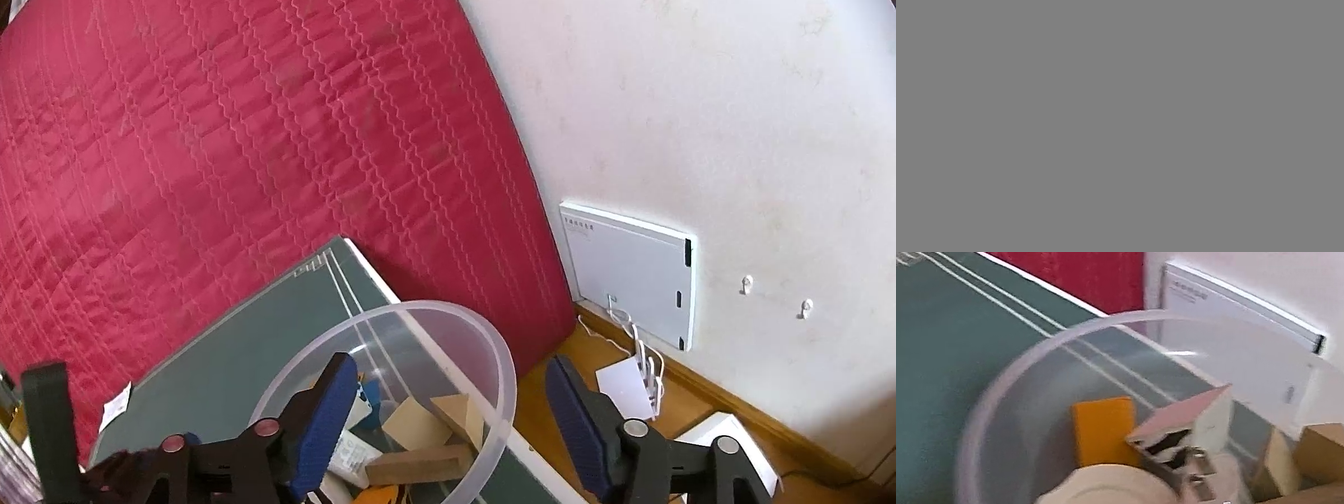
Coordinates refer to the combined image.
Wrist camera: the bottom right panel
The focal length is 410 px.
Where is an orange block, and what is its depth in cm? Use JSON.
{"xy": [1102, 427], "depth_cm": 20.5}
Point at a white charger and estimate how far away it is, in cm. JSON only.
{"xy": [1222, 500], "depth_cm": 14.3}
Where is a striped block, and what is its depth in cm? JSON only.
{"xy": [1161, 442], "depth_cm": 17.7}
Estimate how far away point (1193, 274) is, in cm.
83.5
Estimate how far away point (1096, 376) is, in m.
0.256
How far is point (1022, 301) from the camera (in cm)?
34.9
